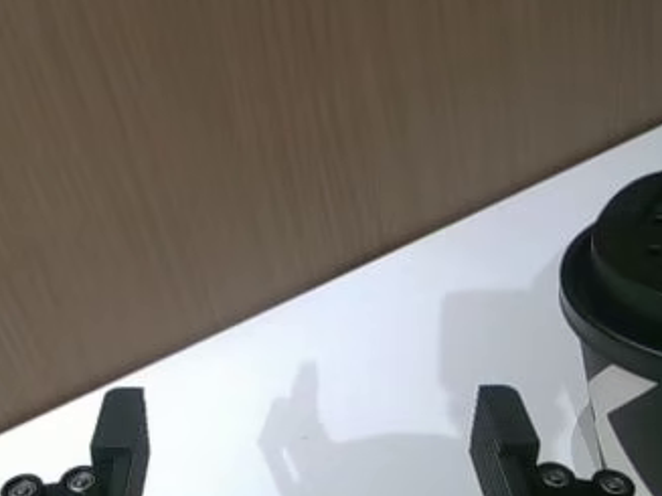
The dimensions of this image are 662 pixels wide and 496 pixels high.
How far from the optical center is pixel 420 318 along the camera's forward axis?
400 millimetres

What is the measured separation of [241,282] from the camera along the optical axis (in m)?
0.421

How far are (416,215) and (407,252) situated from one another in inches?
0.97

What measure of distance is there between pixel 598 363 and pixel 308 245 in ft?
0.739

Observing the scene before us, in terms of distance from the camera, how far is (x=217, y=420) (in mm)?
363

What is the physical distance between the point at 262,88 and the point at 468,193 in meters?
0.156

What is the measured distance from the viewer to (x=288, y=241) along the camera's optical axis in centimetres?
42.6

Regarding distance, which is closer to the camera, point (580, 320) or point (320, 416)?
point (580, 320)

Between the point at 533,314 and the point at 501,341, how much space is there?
0.078 feet

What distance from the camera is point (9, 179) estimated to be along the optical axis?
33.6cm

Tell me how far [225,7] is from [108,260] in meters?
0.130

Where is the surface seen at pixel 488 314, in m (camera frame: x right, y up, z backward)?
(0.076, -0.032, -0.392)

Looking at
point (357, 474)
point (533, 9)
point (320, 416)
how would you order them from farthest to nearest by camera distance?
point (533, 9), point (320, 416), point (357, 474)

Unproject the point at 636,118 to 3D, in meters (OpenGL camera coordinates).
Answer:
(0.197, 0.084, -0.526)

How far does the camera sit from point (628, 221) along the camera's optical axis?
23.8 cm

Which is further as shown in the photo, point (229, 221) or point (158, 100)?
point (229, 221)

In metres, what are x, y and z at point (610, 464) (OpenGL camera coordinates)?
(0.089, -0.069, -0.259)

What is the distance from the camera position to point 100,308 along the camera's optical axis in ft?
1.259

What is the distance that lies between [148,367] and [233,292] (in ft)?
0.193

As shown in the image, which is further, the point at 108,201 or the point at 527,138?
the point at 527,138

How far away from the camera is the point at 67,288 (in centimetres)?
37.1

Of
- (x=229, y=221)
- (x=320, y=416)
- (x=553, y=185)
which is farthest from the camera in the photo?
(x=553, y=185)

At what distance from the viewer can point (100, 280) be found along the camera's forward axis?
1.240 ft
